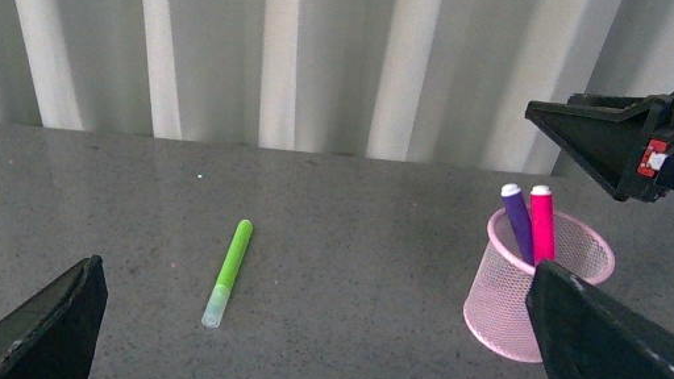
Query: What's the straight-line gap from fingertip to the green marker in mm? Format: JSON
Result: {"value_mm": 363}
